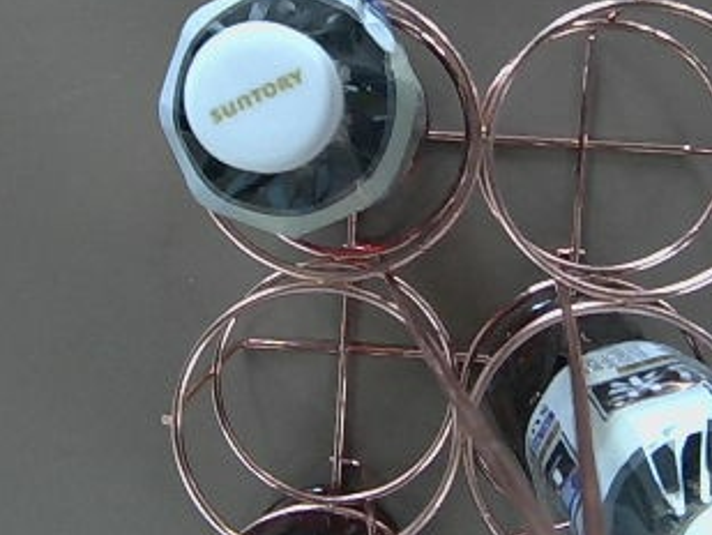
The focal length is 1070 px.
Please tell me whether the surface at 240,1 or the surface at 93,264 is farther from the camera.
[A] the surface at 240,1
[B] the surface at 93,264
B
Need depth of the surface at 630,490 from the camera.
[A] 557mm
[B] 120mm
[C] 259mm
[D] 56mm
C
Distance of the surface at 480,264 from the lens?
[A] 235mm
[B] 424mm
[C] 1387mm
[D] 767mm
B
